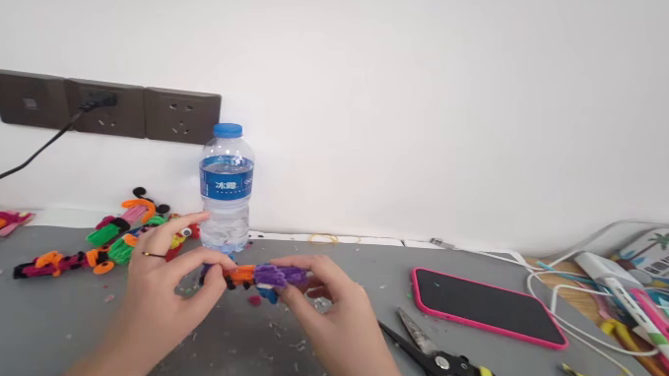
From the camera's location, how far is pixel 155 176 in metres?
0.380

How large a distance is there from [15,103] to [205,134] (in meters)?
0.218

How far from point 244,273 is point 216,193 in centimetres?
11.1

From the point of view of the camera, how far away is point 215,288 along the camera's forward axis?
0.259 metres

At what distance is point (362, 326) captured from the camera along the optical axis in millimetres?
270

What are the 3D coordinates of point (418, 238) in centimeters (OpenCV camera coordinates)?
(12.3, 10.1, 55.3)

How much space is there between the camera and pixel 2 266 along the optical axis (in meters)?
0.300

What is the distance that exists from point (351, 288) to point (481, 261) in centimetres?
32.2

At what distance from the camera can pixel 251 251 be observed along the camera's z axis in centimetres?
43.2

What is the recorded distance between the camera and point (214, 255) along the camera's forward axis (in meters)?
0.273

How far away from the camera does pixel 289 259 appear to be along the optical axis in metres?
0.300

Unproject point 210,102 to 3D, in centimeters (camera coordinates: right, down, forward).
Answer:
(-13.3, -12.2, 30.1)

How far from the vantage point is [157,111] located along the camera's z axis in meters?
0.297

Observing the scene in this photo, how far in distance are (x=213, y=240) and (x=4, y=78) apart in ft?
1.122

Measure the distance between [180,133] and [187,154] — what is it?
4.6cm

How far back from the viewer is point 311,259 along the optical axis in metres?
0.301

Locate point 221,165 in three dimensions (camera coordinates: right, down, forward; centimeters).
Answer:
(-12.4, -3.2, 32.1)
